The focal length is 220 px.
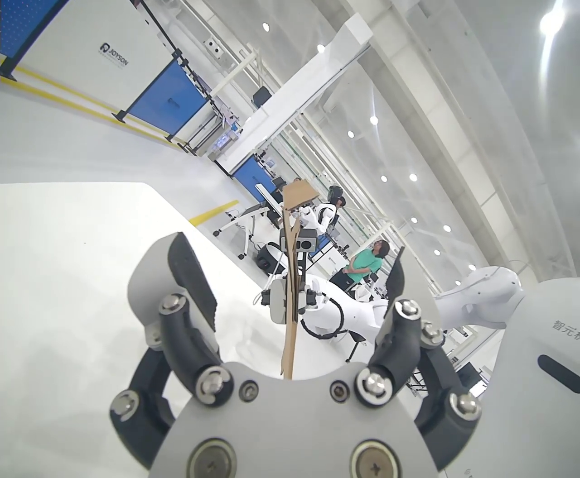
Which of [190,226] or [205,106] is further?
[205,106]

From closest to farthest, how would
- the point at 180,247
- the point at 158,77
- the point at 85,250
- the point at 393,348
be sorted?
the point at 393,348
the point at 180,247
the point at 85,250
the point at 158,77

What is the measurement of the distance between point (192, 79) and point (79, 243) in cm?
372.5

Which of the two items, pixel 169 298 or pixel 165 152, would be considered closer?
pixel 169 298

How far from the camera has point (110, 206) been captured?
413mm

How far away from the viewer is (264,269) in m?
2.797

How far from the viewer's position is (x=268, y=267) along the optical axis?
2765 mm

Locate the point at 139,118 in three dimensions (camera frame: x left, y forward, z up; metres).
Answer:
(2.152, 2.838, 1.654)

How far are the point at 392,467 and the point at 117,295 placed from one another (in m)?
0.372

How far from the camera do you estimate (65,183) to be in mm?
353

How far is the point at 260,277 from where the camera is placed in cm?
267.4

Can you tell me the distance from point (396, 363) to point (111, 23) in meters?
2.913

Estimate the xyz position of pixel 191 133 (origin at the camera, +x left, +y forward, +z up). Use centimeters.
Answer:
(201.1, 406.9, 203.4)

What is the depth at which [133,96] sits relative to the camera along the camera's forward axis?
243.8cm

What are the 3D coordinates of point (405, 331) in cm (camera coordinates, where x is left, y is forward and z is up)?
(-3.8, 7.4, -3.2)

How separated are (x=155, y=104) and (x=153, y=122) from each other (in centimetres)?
34.9

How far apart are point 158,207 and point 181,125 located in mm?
3899

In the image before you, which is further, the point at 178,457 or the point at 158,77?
the point at 158,77

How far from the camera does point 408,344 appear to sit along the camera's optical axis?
71 mm

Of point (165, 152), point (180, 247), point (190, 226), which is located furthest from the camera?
point (165, 152)

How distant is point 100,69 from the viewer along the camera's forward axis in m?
1.891

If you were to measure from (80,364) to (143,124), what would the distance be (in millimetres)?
3889

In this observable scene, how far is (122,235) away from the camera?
385 mm
